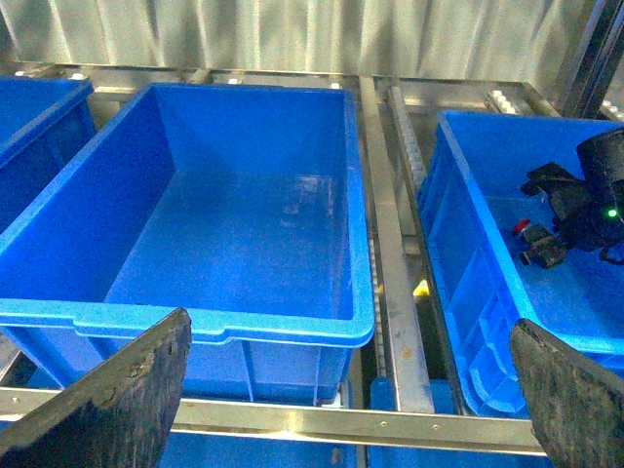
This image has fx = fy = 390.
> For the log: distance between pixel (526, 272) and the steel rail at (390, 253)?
roughly 0.222 metres
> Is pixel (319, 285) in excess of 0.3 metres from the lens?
yes
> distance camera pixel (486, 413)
roughly 0.411 metres
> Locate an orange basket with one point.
orange basket not found
